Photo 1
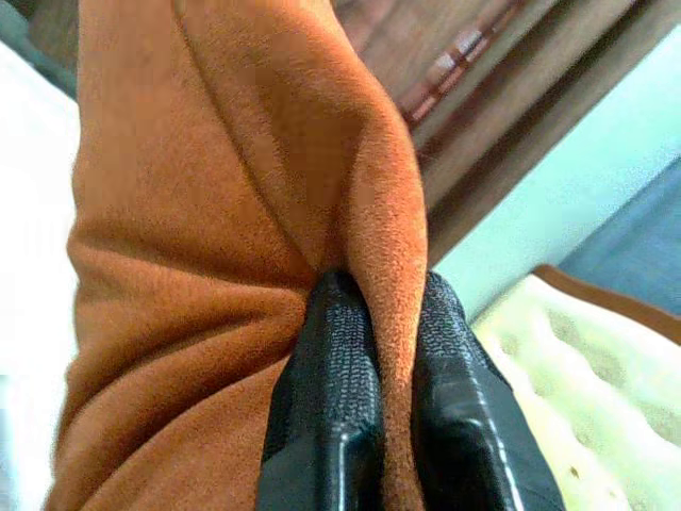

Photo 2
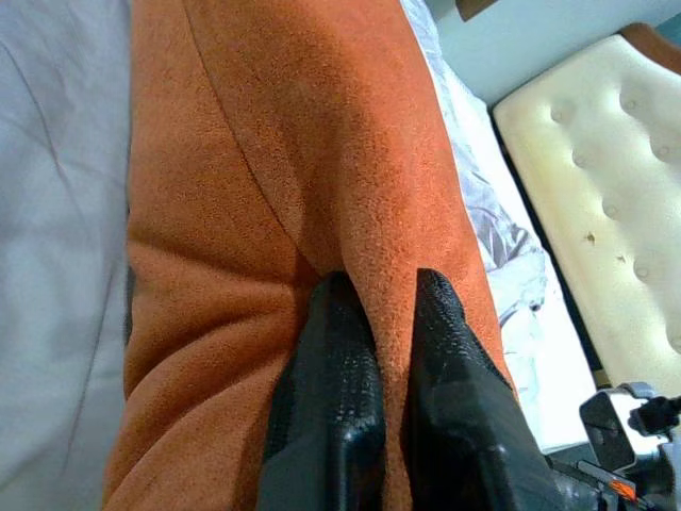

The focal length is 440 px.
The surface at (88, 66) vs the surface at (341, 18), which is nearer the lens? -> The surface at (341, 18).
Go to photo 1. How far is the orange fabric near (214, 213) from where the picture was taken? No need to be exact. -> About 10 cm.
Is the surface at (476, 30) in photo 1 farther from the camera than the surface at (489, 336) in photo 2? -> Yes.
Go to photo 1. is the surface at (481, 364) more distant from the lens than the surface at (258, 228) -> No.
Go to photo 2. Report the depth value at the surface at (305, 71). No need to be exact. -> About 9 cm.
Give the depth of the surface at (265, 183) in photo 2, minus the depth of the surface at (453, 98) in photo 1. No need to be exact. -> -82 cm.
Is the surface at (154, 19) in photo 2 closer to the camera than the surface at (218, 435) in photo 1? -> No.
